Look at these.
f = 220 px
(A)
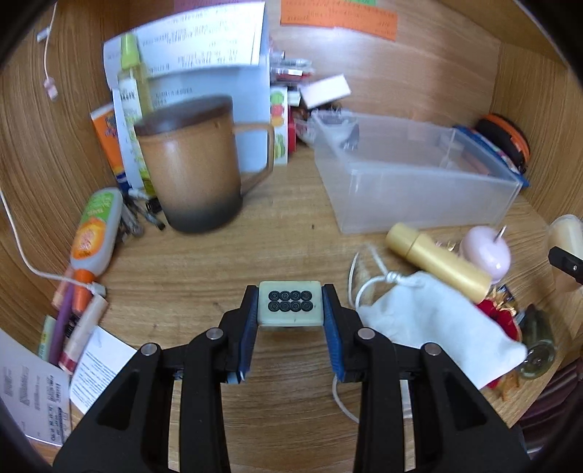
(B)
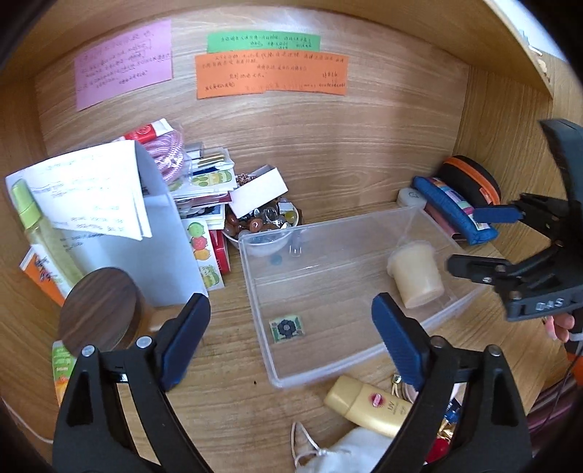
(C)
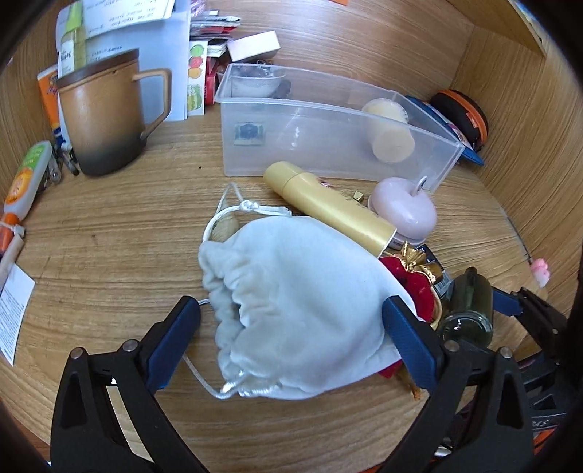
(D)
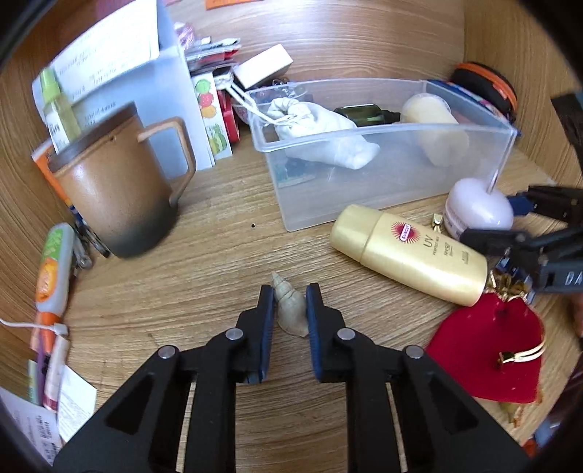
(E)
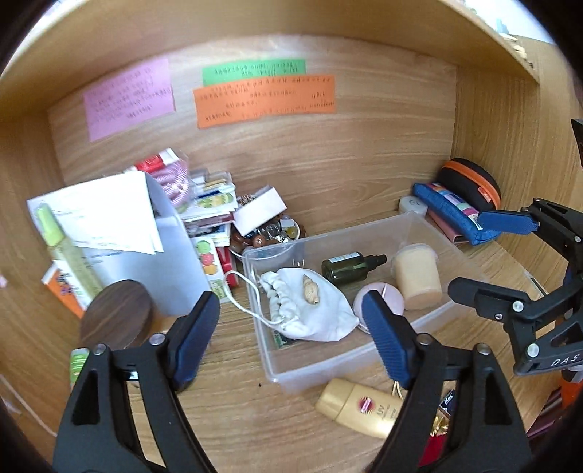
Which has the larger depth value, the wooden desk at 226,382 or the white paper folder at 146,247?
The wooden desk
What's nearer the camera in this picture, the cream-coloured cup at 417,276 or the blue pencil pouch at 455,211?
The cream-coloured cup
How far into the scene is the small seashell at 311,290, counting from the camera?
23.5 centimeters
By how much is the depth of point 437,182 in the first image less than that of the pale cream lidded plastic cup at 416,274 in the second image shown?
6.3 centimeters
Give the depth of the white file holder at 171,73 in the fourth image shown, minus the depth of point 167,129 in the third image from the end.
-7.0 centimeters
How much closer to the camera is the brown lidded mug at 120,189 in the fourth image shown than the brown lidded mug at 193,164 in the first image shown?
3.1 centimeters
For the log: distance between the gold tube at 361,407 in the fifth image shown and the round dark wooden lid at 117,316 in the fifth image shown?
22.8 centimeters
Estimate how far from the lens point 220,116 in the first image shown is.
14.5 centimeters
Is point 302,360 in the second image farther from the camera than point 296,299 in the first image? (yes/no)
Yes
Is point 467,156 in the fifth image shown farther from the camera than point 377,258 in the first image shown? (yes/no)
Yes
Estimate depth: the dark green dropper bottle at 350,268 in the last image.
28.0 centimeters
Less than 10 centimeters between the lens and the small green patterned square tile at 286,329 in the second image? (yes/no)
No
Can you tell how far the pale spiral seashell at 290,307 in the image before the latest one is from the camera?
11.6 centimeters
